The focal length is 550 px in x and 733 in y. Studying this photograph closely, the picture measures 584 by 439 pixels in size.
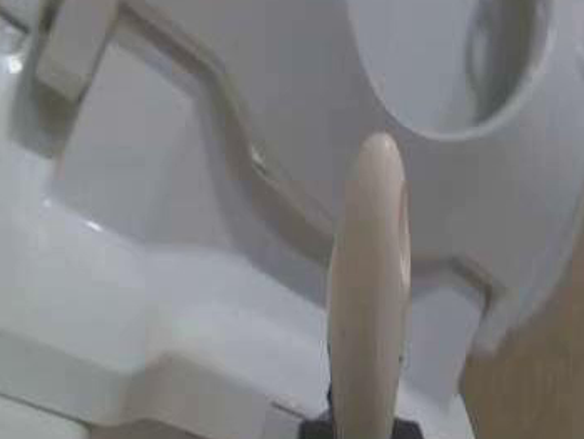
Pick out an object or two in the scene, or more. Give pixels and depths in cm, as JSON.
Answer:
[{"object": "cream handle", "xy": [369, 301], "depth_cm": 15.3}, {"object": "raised lid", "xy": [299, 45], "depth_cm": 29.5}]

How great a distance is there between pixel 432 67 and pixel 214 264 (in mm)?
227

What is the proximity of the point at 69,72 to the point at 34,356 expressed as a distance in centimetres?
10.4

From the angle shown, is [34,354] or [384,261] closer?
[384,261]

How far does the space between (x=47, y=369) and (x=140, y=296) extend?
4.9 cm

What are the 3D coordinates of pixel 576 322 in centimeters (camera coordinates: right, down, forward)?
(39.0, 10.6, 70.4)

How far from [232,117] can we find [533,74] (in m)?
0.23

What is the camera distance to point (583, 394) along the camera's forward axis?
66.5cm

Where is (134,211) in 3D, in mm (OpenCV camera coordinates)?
(-82, -3, 293)

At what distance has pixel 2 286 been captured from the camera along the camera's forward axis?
253 millimetres

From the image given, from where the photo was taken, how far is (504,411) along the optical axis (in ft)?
2.45

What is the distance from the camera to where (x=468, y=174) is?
35.9cm

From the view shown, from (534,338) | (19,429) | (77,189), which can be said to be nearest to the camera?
(19,429)

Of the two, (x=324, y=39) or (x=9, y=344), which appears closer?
(x=9, y=344)

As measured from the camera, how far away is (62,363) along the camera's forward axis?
9.74 inches

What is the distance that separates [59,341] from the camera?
0.25 metres

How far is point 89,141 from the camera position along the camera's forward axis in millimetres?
288

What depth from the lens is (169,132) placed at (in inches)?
11.57
